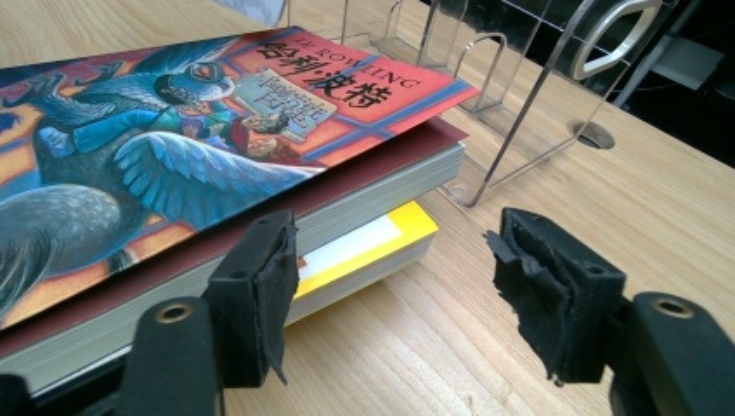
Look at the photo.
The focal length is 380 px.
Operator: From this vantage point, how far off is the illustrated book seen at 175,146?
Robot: About 149 mm.
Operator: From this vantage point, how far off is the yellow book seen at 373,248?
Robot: About 165 mm.
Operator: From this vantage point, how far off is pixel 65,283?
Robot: About 100 mm.
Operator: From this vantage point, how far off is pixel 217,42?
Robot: About 234 mm.
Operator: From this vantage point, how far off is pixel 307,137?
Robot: About 153 mm.
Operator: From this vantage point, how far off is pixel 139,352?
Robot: About 56 mm.
